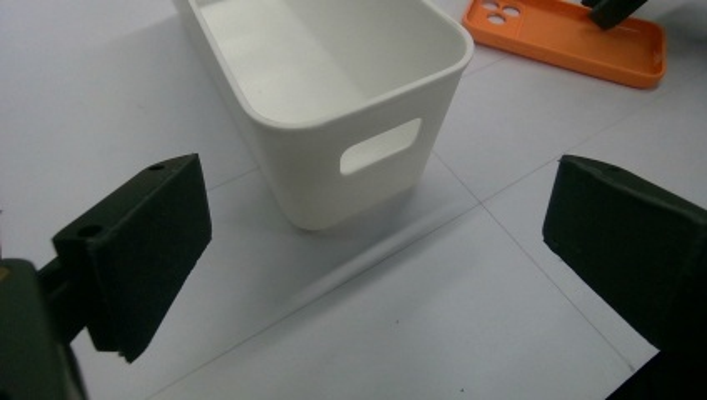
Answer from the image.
- Can you tell if pixel (507,122) is closer to the camera than pixel (606,364)?
(A) Yes
(B) No
- B
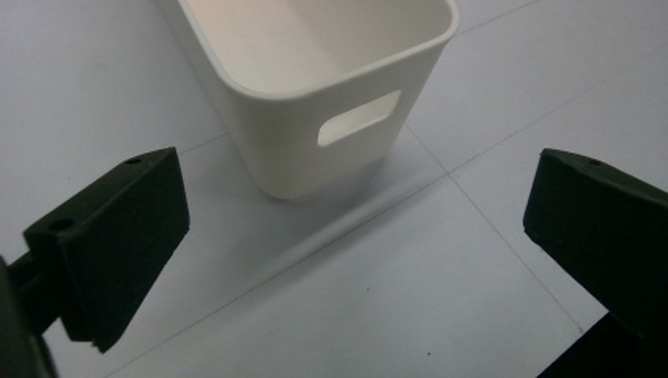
- Can you tell if pixel (281,353) is closer to the camera than pixel (211,159)?
(A) No
(B) Yes
- B
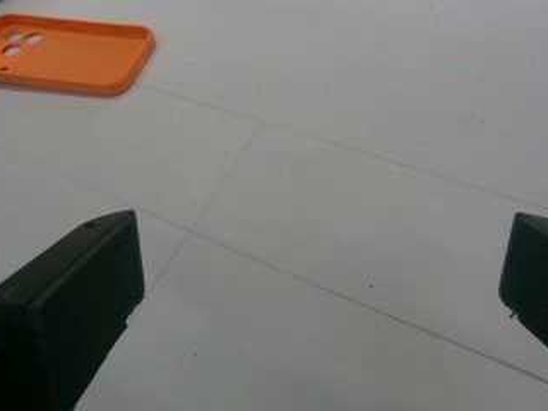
- Can you tell if pixel (142,235) is closer to the camera than pixel (206,393)?
(A) Yes
(B) No
- B
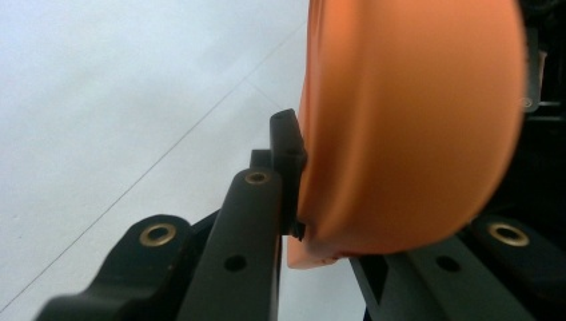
- Can you tell if pixel (154,82) is closer to the camera than pixel (34,289)?
(A) Yes
(B) No
- B
